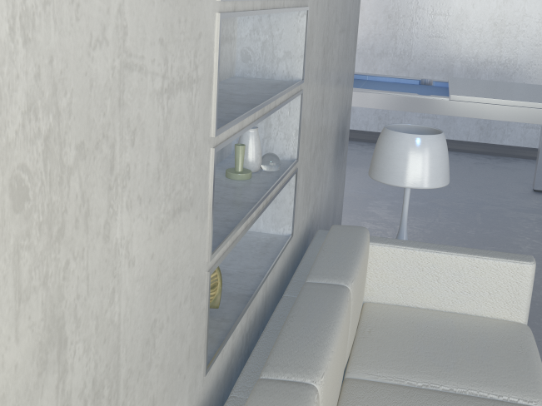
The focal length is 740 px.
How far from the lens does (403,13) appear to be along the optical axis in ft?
23.0

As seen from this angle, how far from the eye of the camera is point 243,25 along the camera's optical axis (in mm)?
2257

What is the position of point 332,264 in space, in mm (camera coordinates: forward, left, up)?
(2271, -190, -190)

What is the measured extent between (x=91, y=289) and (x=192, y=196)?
1.29 feet

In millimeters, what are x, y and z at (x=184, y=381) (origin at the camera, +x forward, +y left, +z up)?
(1410, 162, -335)

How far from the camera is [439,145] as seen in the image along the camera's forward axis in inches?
118

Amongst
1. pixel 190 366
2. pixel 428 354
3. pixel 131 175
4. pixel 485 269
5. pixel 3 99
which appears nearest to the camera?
pixel 3 99

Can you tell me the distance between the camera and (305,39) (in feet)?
7.30

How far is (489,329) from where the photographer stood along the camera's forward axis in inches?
99.7

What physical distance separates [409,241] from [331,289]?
28.3 inches

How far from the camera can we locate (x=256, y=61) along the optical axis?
89.7 inches

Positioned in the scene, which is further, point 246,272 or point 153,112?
point 246,272

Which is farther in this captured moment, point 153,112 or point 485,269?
point 485,269

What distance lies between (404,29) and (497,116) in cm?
255

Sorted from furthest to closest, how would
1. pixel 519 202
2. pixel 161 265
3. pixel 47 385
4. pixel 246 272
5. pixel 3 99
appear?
pixel 519 202
pixel 246 272
pixel 161 265
pixel 47 385
pixel 3 99

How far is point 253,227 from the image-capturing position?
2428mm

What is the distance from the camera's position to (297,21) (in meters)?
2.22

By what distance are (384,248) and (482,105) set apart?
2434mm

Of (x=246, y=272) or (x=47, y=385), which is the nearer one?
(x=47, y=385)

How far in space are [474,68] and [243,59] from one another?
17.1 ft

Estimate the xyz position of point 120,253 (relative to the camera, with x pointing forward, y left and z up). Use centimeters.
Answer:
(103, 21, -7)

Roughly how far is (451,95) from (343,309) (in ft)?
10.3

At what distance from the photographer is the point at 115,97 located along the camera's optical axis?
0.95m
